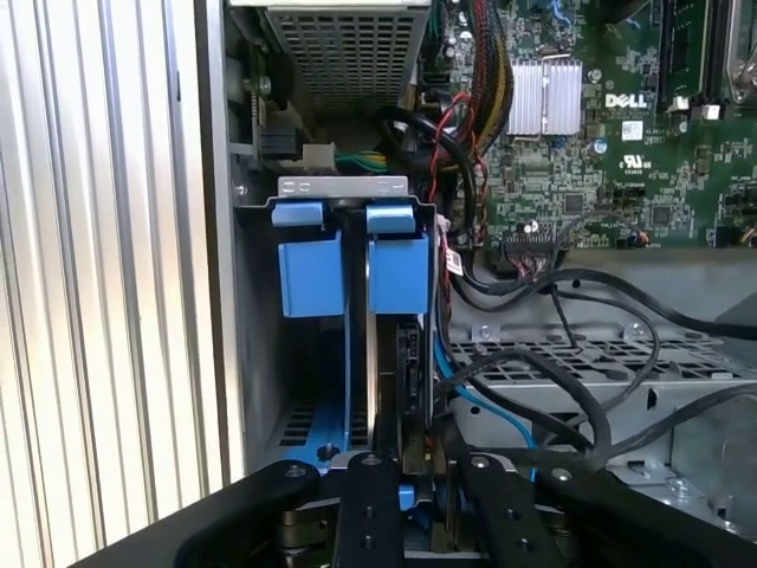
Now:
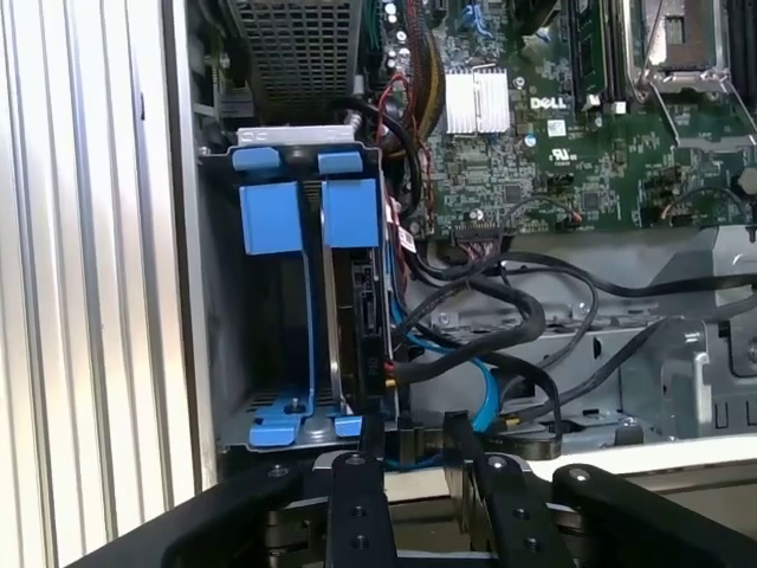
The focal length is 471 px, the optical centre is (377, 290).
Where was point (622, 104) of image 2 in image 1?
[715, 108]
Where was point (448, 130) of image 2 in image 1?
[509, 131]
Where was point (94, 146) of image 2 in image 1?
[129, 132]
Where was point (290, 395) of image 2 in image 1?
[324, 426]
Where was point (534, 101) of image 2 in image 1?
[609, 98]
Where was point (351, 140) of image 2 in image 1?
[405, 193]
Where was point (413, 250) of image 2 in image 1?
[460, 271]
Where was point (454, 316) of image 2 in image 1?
[496, 329]
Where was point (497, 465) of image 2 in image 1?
on the gripper
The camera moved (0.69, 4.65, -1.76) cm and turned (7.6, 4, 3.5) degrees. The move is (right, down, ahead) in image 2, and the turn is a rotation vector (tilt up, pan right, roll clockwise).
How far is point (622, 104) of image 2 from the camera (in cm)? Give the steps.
Same point in image 1: (715, 108)
Lens distortion: small
Without the rotation = (715, 108) rotated by (-7.6, -4, -3.5) degrees = (646, 166)
Parallax in y = 166 − 104 = 62 px
Pixels from centre = 166 − 290 = -124 px
Depth = (focal length × move down − pixels from centre × move ahead) ÷ parallax = (471 × 4.65 − (-124) × (-1.76)) ÷ 62 = (2190.15 − 218.24) ÷ 62 = 1971.91 ÷ 62 = 31.8 cm
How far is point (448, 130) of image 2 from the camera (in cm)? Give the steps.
Same point in image 1: (509, 131)
Lens distortion: small
Without the rotation = (509, 131) rotated by (-7.6, -4, -3.5) degrees = (463, 194)
Parallax in y = 194 − 130 = 64 px
Pixels from centre = 194 − 290 = -96 px
Depth = (focal length × move down − pixels from centre × move ahead) ÷ parallax = (471 × 4.65 − (-96) × (-1.76)) ÷ 64 = (2190.15 − 168.96) ÷ 64 = 2021.19 ÷ 64 = 31.6 cm
